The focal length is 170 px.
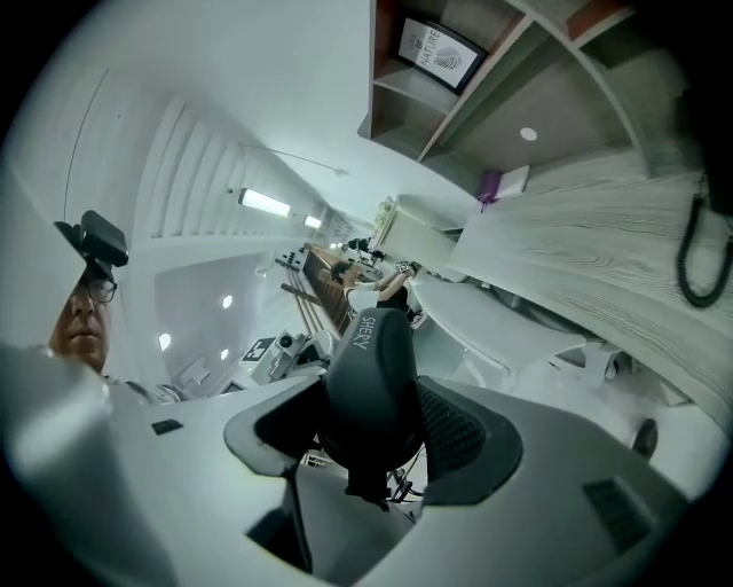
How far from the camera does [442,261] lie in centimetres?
129.9

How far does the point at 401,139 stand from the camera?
56.2 cm

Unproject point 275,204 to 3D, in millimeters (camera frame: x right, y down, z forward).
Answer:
(-1345, -1279, 2188)

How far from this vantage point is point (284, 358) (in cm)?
22.9

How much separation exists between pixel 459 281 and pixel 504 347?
1248mm

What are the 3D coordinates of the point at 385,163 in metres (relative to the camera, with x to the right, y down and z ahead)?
(0.117, -0.883, 1.022)

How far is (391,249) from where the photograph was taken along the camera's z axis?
1.27 m

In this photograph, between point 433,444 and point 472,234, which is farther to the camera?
point 472,234

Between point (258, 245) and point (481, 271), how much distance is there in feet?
10.06

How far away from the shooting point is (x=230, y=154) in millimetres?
1329

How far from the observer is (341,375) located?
0.10 m

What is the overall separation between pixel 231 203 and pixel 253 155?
684 mm

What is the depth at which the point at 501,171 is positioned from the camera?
1.694 ft

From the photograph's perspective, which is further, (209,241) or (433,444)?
(209,241)

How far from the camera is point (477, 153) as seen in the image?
0.50 metres

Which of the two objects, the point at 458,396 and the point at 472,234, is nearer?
the point at 458,396

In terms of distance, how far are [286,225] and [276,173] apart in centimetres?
131.6

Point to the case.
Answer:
(372,338)
